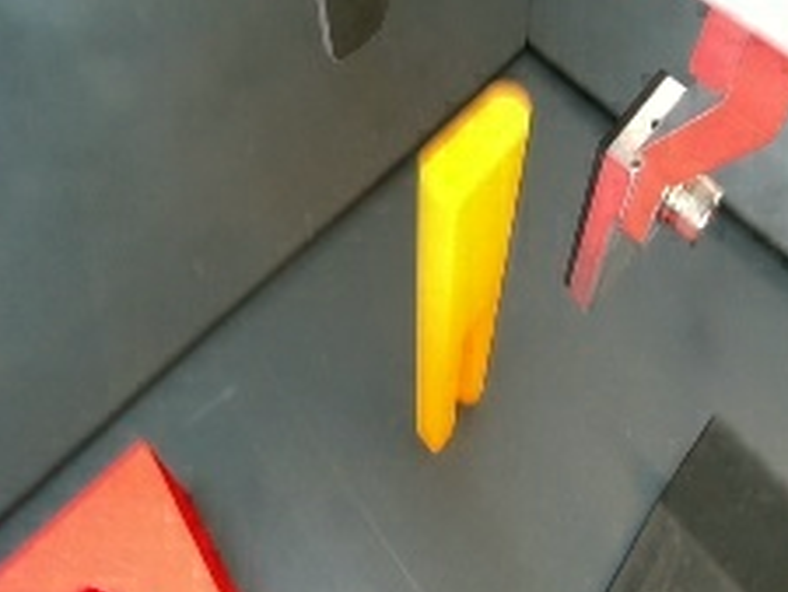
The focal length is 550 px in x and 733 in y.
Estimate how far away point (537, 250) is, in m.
0.33
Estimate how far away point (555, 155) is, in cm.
36.4
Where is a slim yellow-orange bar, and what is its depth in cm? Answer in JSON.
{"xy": [471, 173], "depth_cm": 15.5}
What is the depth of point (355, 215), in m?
0.34
